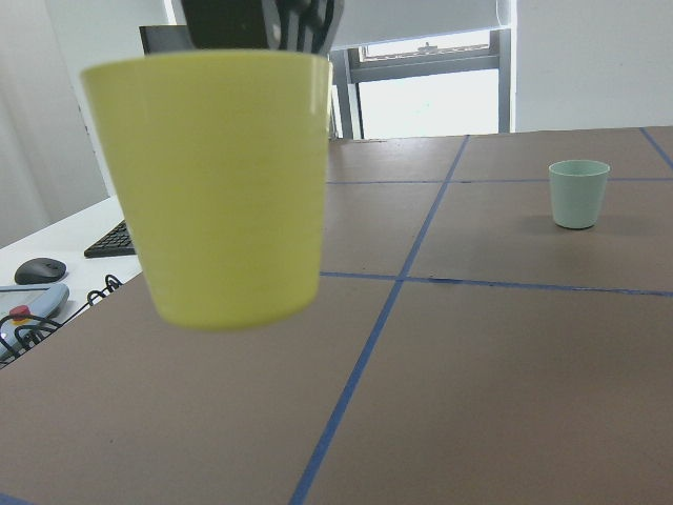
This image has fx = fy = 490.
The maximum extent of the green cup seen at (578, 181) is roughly 102 mm.
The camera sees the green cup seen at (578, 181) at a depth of 669 mm.
